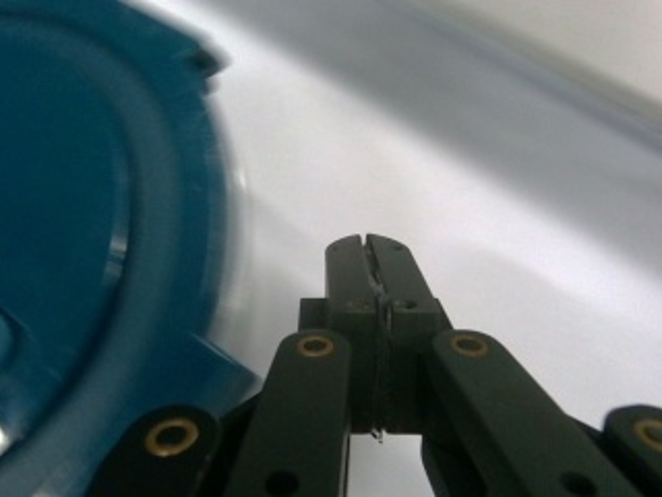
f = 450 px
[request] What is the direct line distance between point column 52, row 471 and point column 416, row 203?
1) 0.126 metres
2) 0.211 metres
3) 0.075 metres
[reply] 1
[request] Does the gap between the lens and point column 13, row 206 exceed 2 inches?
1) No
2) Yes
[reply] 2
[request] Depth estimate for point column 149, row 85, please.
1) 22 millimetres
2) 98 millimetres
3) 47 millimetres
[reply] 2
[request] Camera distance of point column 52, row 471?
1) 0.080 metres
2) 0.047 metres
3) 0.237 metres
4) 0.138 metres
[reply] 1
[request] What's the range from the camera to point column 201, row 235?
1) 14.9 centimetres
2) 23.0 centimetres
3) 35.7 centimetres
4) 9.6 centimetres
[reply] 4
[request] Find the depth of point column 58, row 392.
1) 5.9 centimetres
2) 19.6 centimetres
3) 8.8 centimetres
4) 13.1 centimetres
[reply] 3
